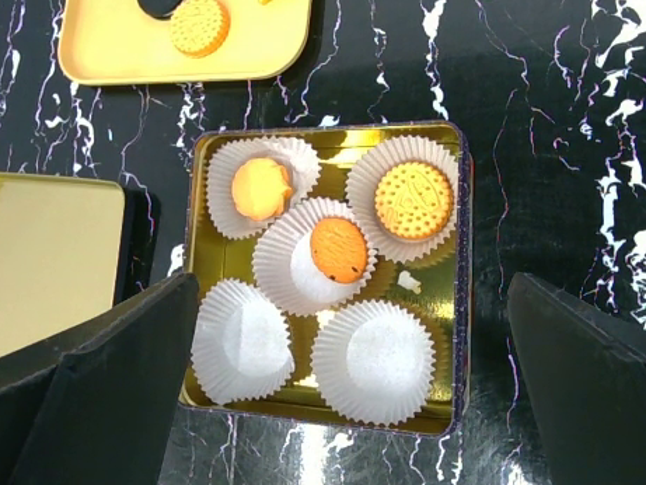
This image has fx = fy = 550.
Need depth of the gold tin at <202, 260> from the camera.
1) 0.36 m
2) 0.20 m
1
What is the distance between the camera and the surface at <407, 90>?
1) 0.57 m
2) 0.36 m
2
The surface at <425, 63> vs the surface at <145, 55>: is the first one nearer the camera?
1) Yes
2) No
1
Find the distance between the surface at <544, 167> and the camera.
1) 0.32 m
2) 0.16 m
1
